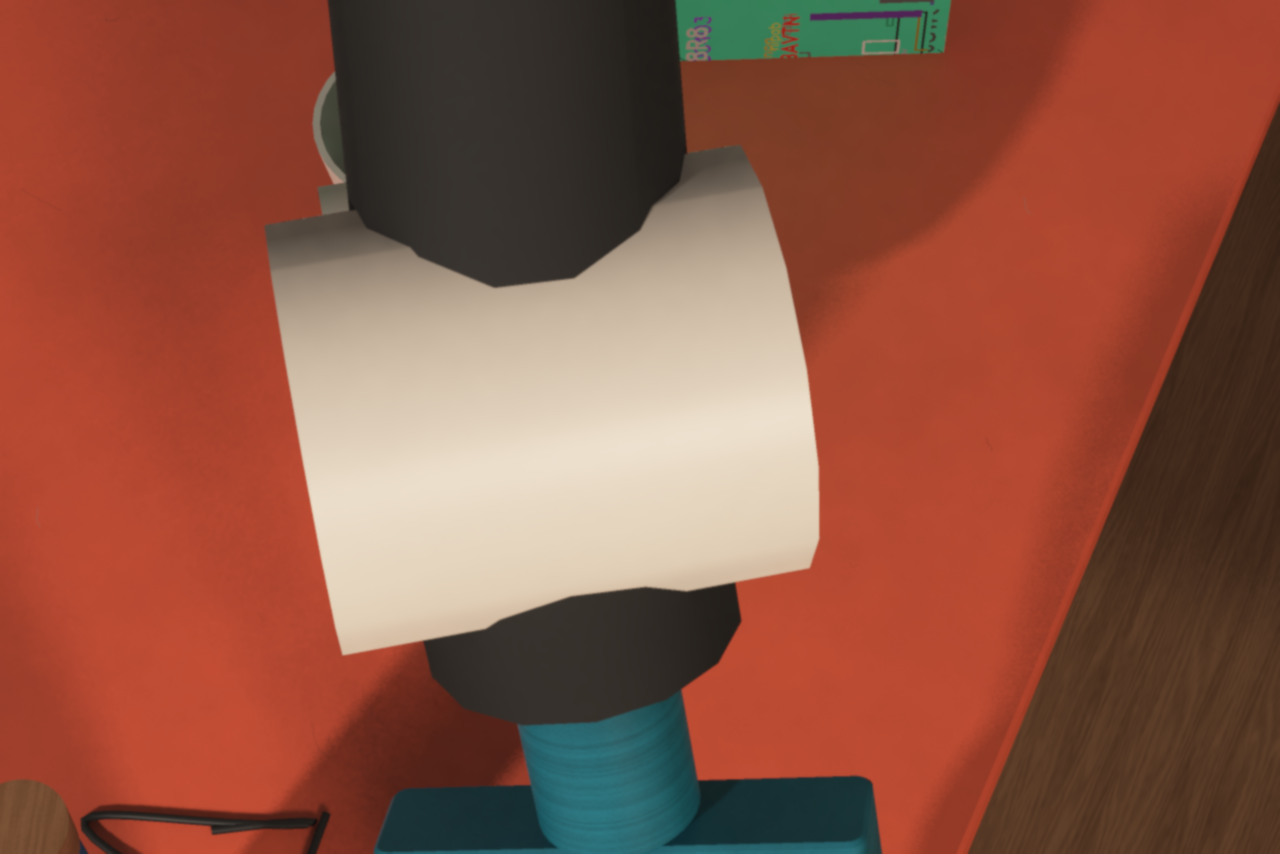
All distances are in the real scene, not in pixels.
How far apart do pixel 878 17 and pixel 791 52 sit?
0.04m

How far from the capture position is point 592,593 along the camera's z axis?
2.073 feet

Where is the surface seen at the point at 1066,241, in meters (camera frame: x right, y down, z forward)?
(0.185, -0.081, 1.151)

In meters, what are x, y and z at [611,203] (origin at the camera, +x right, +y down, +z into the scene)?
(-0.007, -0.051, 0.607)

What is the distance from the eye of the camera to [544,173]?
599mm

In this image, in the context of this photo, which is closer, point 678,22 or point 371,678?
point 371,678

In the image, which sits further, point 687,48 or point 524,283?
point 687,48

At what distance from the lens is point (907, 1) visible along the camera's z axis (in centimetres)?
117.7

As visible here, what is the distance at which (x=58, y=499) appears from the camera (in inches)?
42.70

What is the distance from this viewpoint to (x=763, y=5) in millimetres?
1175

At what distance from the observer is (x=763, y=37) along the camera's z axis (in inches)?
47.00

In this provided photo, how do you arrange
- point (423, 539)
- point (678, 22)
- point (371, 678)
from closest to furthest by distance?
point (423, 539), point (371, 678), point (678, 22)

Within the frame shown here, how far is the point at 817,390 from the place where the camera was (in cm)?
111.0

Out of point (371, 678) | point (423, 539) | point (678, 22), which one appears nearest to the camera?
point (423, 539)

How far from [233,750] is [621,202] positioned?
0.48 meters

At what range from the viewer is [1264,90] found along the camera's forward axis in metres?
1.20

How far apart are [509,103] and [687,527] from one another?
4.18 inches

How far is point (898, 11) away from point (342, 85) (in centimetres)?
59.7

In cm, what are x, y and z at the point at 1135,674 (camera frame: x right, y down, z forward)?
(33.0, 16.5, 176.3)

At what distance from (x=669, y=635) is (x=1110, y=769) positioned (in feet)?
3.72

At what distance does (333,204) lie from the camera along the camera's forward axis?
0.95m

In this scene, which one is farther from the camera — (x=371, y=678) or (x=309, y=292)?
(x=371, y=678)

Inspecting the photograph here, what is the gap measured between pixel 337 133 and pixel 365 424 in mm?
532
